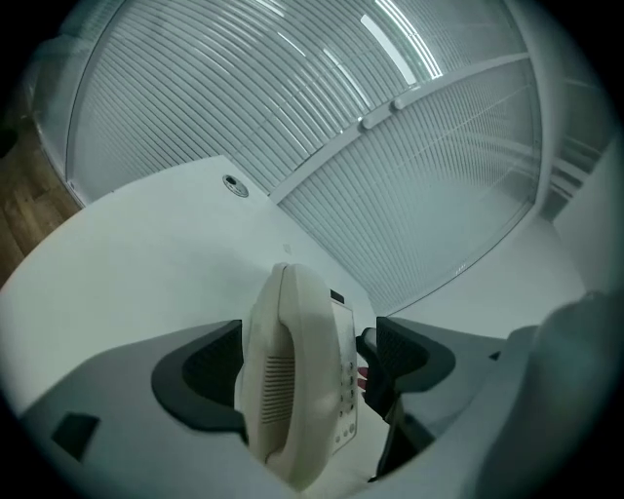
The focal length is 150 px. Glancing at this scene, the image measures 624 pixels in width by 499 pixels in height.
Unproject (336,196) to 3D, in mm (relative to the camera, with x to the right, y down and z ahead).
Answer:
(76, -163, 437)

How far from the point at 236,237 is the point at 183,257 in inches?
3.64

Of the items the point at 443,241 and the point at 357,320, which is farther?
the point at 443,241

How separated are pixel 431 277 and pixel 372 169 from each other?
2.523ft

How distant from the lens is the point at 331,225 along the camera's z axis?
497 millimetres

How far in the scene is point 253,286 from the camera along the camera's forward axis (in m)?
0.187

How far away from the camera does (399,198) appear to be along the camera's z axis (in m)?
0.449

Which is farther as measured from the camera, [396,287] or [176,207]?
[396,287]

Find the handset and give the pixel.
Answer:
(292, 381)

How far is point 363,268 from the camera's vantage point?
25.20 inches

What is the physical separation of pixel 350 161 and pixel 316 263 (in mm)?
307

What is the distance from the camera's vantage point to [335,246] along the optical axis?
1.811 feet

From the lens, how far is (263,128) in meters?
0.299

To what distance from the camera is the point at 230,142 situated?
1.008 feet

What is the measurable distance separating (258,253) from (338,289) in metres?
0.284

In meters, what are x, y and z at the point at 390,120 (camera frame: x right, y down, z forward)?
(0.217, -0.358, 0.301)

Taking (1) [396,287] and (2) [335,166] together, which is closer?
(2) [335,166]

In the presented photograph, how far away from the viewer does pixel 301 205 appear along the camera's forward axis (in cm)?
44.4
